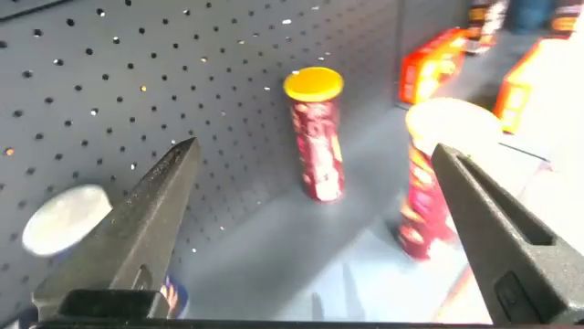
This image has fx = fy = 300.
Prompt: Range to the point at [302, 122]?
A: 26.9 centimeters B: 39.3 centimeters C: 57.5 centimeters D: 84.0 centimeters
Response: B

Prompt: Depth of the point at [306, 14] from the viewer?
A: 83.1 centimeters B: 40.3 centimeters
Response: B

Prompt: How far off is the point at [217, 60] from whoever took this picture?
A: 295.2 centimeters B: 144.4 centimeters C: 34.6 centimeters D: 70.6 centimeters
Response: C

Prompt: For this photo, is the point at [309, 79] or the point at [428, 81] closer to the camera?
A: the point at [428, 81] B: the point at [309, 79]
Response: B

